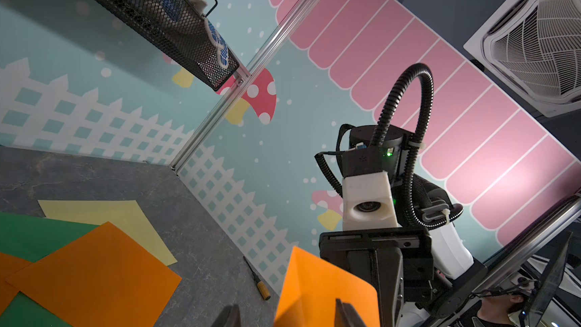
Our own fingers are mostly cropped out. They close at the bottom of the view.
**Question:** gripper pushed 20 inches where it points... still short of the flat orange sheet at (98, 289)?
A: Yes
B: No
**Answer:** B: No

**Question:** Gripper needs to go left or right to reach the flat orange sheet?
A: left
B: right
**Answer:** A: left

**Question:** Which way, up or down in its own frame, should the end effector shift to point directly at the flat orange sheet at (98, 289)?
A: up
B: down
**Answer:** B: down

